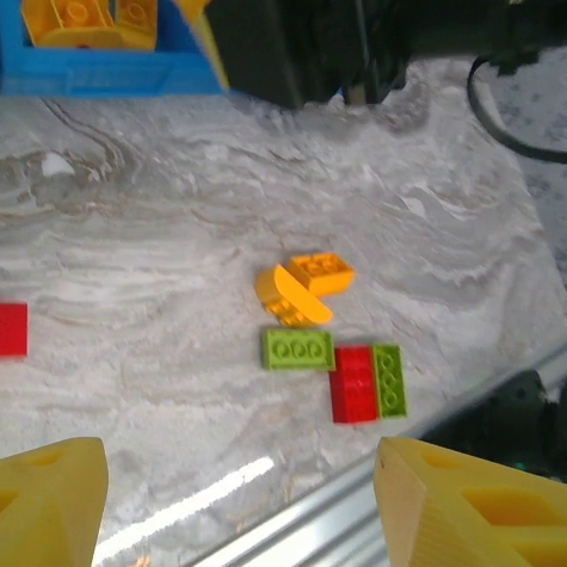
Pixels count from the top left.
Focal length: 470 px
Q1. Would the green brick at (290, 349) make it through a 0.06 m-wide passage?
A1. Yes

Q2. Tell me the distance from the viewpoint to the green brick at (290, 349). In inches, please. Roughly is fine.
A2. 15 in

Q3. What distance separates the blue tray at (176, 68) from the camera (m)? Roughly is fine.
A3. 0.33 m

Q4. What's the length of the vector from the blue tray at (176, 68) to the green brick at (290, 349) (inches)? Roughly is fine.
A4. 9 in

